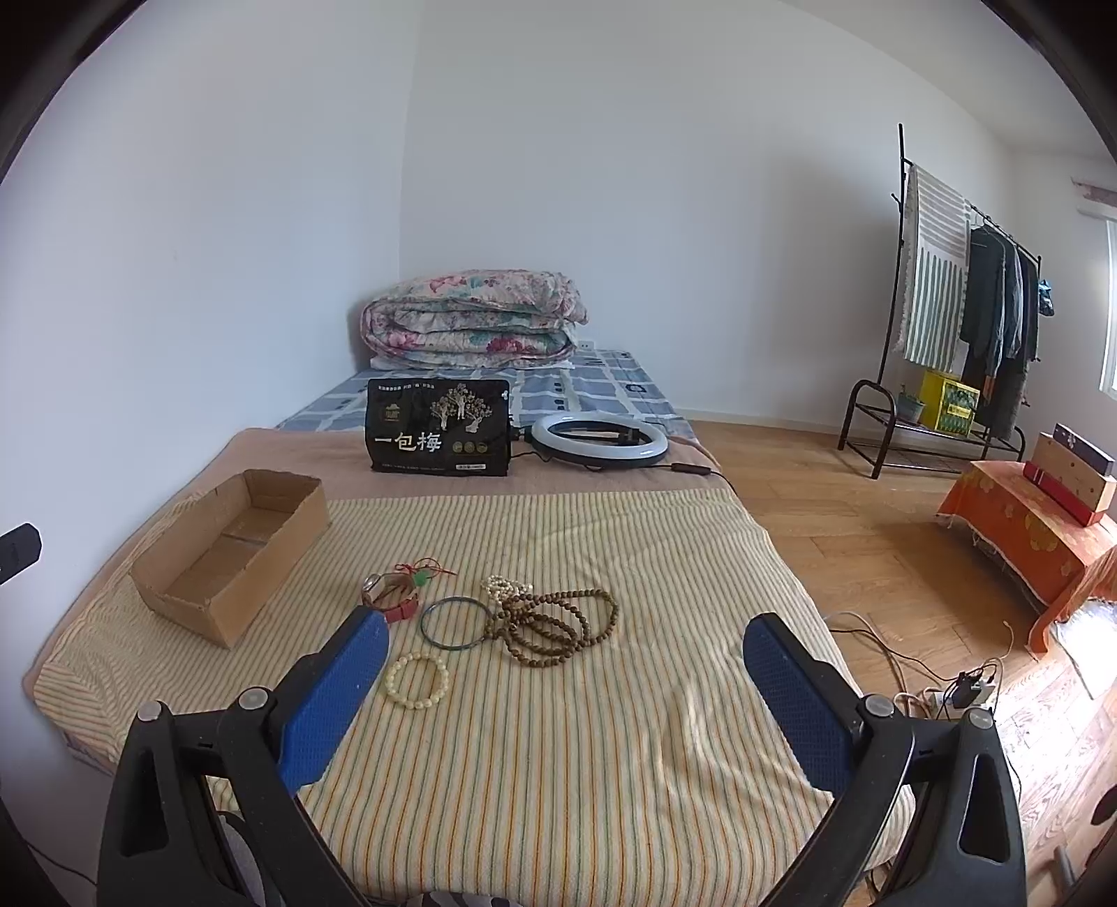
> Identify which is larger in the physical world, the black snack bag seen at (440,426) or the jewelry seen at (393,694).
The black snack bag.
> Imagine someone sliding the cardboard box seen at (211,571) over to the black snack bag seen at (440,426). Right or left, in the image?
Right.
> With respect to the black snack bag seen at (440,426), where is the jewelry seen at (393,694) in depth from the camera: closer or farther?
Closer.
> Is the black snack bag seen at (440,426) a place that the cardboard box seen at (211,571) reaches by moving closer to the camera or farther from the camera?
Farther.
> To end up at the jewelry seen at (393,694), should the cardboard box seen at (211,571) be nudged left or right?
Right.
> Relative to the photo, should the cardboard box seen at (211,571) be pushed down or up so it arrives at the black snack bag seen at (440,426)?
Up.
